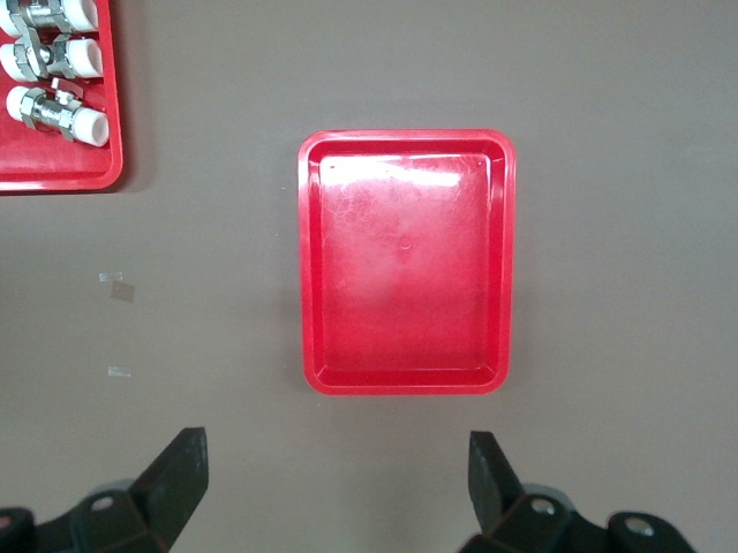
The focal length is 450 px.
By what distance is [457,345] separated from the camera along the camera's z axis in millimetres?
594

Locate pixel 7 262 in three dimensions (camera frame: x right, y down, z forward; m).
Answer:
(-0.486, -0.022, 0.590)

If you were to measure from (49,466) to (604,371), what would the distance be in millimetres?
786

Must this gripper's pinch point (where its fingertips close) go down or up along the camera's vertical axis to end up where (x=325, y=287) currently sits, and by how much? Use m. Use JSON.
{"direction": "up", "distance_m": 0.048}

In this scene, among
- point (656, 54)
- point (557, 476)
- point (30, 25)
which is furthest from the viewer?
point (557, 476)

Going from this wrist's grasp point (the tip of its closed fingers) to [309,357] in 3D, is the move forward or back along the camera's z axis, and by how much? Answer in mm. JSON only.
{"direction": "forward", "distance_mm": 408}

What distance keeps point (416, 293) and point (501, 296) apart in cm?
10.7

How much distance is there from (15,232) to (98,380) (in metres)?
0.225

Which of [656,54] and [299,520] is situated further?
[299,520]

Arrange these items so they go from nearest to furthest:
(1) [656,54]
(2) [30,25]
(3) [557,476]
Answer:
(2) [30,25] < (1) [656,54] < (3) [557,476]

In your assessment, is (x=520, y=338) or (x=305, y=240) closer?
(x=305, y=240)

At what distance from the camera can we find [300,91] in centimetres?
55.6

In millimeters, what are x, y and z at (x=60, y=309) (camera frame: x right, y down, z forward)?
(-421, 42, 598)

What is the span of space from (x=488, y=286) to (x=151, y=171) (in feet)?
1.511

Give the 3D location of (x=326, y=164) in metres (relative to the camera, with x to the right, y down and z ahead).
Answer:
(-0.057, -0.145, 0.566)

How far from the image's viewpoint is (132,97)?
0.559m

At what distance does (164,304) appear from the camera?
59.5 centimetres

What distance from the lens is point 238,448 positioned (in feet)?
2.039

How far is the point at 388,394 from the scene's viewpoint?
57.6cm

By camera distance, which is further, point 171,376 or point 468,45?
point 171,376

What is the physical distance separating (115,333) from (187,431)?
1.769 feet

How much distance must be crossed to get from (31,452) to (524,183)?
77.0cm

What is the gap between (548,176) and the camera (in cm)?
56.6

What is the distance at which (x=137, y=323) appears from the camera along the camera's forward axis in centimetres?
59.9

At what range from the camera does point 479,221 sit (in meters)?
0.573

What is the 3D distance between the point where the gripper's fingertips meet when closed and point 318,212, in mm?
436

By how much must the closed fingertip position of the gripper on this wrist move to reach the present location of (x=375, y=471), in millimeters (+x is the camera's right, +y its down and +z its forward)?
(16, 212, 459)
